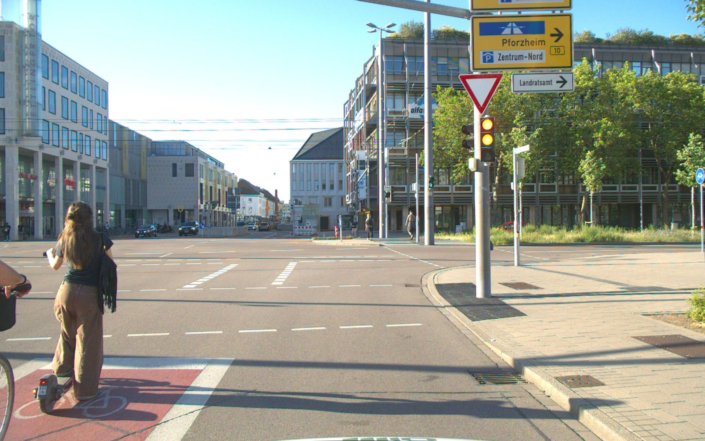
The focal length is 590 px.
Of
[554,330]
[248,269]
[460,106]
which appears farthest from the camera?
[460,106]

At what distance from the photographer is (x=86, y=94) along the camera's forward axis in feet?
257

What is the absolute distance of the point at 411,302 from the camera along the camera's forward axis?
35.2ft

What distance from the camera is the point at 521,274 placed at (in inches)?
600

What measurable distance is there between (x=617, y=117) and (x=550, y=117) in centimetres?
620

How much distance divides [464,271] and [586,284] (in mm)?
4168

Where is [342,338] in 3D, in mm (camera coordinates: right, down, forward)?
(-196, 1468, 7501)

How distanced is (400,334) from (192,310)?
3737 millimetres

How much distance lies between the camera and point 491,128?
56856mm

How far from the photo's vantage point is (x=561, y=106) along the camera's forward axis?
60.4 metres

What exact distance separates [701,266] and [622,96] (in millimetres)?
44532

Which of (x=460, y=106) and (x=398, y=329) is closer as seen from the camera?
(x=398, y=329)

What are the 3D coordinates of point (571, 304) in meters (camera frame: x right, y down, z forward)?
(3.57, 1.39, 9.94)

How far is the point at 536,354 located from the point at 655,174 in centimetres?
7314

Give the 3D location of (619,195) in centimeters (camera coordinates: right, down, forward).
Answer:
(3044, -234, 6898)

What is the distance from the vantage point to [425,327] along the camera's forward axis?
8.34m

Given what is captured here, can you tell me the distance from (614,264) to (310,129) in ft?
75.8

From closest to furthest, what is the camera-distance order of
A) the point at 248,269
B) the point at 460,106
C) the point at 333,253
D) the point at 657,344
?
1. the point at 657,344
2. the point at 248,269
3. the point at 333,253
4. the point at 460,106

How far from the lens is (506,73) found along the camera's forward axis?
446 inches

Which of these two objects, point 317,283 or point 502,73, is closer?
point 502,73

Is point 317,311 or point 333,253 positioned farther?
point 333,253

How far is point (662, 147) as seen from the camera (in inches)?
2264

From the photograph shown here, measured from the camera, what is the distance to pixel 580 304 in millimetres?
9847
